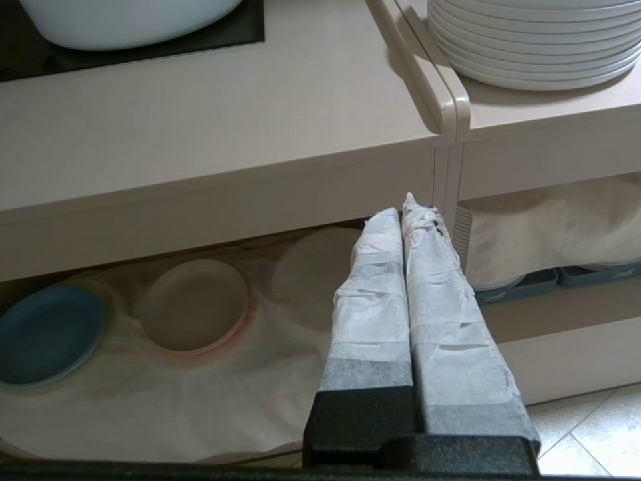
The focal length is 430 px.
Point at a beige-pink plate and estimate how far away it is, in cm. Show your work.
Pixel: (193, 306)
Endpoints: (149, 336), (242, 274)
Apparent size = √((242 - 149)² + (336 - 274)²) = 112 px
Actual size ≈ 19.3 cm
Distance from the camera = focal length · actual size / apparent size = 430 · 19.3 / 112 = 74.1 cm
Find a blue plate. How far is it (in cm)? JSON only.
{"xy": [43, 337], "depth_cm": 77.6}
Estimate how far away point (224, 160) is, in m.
0.41
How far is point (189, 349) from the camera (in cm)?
74.9
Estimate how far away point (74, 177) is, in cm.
40.9
